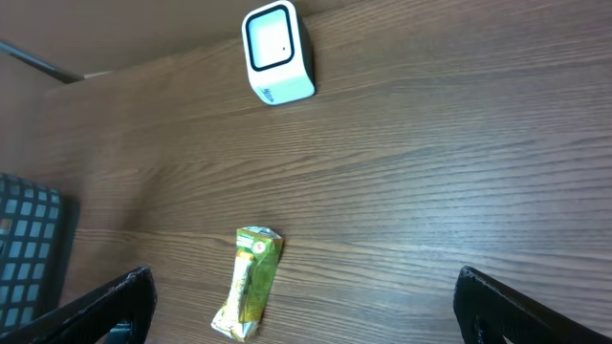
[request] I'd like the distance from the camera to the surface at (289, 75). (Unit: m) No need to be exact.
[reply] About 0.44m
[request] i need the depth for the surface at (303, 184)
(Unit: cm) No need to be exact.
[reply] About 44cm
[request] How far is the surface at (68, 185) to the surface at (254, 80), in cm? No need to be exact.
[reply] About 54cm
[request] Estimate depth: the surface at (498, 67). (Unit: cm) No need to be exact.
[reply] About 38cm
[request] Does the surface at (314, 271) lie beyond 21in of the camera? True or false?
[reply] False
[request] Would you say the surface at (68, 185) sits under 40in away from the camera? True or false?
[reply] True
